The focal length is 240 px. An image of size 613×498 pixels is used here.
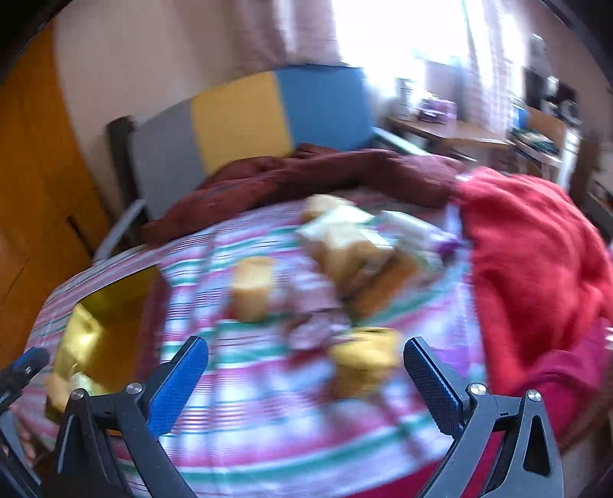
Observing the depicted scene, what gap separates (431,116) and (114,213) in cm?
201.4

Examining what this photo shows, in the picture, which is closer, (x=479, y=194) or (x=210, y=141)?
(x=479, y=194)

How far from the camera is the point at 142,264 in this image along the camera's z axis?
0.441 metres

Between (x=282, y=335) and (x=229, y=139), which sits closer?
(x=282, y=335)

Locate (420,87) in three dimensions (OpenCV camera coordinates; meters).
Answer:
(0.658, -1.042, 0.931)

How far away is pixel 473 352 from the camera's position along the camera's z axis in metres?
0.193

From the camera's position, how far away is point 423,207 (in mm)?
407

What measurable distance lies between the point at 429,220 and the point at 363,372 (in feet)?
1.044

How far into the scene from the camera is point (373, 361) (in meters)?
0.177

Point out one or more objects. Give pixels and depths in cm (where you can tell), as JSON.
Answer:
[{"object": "tray", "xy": [108, 318], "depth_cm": 33.9}, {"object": "red garment", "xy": [536, 268]}]

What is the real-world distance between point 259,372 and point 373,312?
0.142 m

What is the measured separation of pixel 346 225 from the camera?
290 millimetres

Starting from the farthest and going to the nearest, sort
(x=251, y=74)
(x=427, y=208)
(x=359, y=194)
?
(x=251, y=74), (x=359, y=194), (x=427, y=208)

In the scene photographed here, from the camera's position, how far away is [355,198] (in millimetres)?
452

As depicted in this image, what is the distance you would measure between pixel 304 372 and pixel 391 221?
19.1 cm

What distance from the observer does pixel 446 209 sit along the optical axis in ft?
1.278

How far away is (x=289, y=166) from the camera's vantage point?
0.465m

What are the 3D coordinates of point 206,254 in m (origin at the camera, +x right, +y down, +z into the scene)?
(-0.185, -0.026, 0.414)
